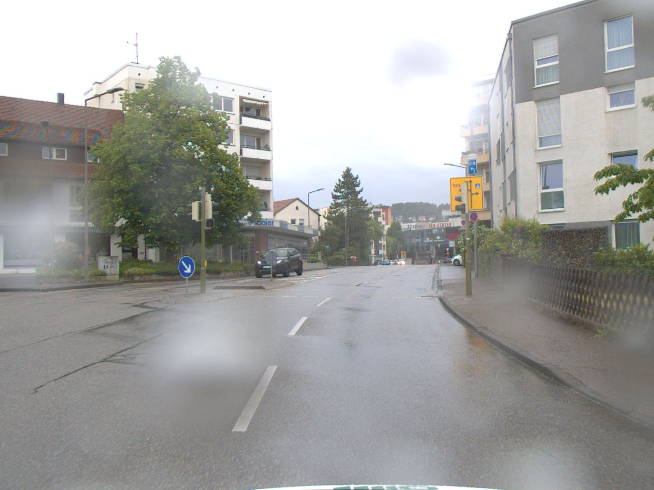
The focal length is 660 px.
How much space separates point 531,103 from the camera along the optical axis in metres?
31.6

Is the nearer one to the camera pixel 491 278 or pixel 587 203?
pixel 491 278

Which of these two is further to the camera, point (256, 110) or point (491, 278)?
point (256, 110)

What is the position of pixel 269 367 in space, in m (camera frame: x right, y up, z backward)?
(-0.73, -1.49, -8.50)

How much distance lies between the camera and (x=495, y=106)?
4387 cm

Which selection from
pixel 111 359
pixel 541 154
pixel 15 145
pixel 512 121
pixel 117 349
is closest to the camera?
pixel 111 359

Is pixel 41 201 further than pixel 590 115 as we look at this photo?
Yes

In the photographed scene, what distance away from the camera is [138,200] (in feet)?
139

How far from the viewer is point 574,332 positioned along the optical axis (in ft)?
34.1

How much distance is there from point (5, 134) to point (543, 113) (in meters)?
36.8

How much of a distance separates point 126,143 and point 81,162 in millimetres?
10991

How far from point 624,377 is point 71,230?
46.5 meters

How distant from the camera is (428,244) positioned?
3002 centimetres

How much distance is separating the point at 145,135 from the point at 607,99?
25.7 metres

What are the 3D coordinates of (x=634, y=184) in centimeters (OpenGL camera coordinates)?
(512, 96, -1080)

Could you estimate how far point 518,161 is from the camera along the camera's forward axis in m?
32.5

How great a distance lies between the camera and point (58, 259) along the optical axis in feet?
134

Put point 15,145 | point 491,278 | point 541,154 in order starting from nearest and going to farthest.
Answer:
point 491,278 → point 541,154 → point 15,145

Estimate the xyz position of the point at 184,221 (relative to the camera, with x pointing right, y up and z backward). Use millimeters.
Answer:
(-9887, 1525, -46078)

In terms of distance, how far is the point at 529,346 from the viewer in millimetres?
9293

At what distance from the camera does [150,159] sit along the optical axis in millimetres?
41955

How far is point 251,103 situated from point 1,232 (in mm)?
25674

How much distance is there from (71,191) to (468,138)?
39106 millimetres
